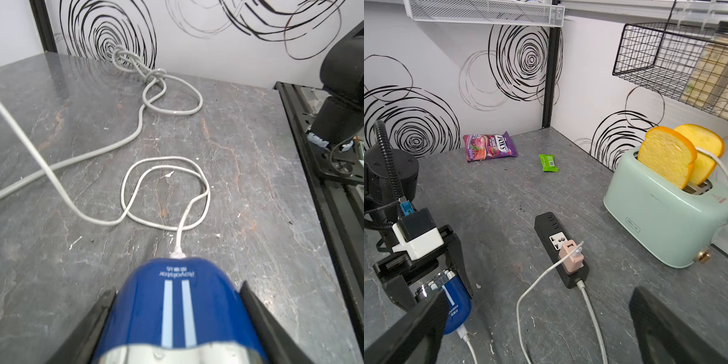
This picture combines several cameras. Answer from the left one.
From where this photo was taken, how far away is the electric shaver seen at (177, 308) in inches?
About 2.8 inches

